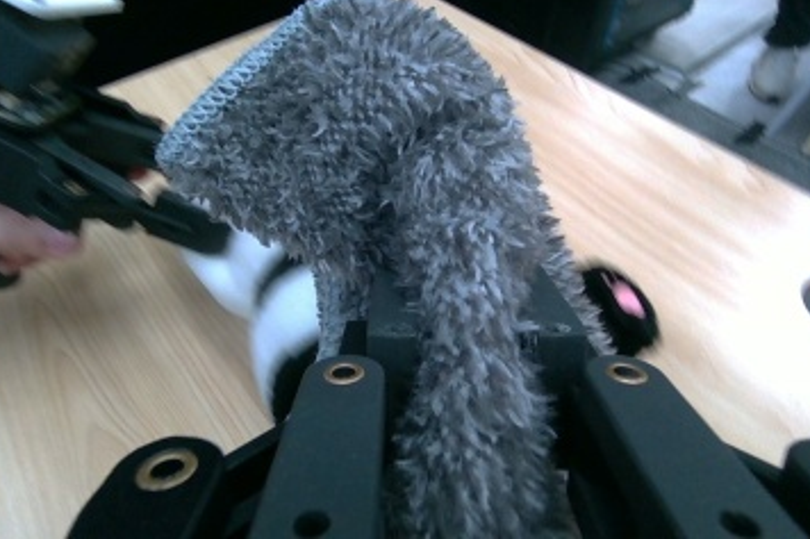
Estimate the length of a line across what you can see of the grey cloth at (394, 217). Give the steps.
Real size ≈ 9.3 cm
Edge pixels: (271, 37), (550, 447)
Size in pixels = √((550 - 271)² + (447 - 37)²) = 496 px
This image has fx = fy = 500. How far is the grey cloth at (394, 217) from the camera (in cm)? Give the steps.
Depth = focal length × real size / size in pixels = 500 × 9.3 / 496 = 9.4 cm
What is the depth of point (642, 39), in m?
1.71
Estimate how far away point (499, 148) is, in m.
0.09
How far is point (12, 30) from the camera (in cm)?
19.0
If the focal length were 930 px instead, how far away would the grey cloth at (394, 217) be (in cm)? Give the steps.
Depth = focal length × real size / size in pixels = 930 × 9.3 / 496 = 17.4 cm
